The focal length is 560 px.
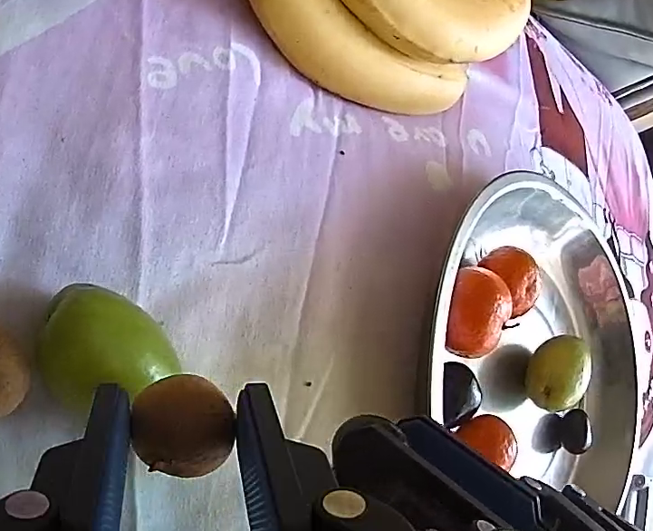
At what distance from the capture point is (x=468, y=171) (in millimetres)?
297

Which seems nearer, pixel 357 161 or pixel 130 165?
pixel 130 165

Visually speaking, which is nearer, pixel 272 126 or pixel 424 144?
pixel 272 126

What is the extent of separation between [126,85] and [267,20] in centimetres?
7.0

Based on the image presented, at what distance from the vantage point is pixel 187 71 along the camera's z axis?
0.647 feet

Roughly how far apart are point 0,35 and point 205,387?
0.140 meters

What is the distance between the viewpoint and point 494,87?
1.150 ft

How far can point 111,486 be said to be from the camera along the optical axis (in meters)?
0.083

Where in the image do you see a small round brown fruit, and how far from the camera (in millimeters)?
(182, 427), 110 millimeters

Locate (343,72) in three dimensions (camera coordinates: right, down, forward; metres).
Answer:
(0.011, -0.085, 0.238)

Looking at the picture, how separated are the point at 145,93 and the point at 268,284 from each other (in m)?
0.083

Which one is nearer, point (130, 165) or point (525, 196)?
point (130, 165)

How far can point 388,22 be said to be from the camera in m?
0.218

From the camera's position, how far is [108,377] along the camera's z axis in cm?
13.2

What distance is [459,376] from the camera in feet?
0.774

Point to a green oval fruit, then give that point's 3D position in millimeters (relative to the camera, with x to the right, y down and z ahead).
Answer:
[105,350], at (-56, 22, 132)

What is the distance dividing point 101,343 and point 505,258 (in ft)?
0.651

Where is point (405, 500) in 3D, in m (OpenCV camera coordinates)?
(0.022, 0.057, 0.129)

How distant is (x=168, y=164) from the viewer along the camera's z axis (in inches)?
7.27
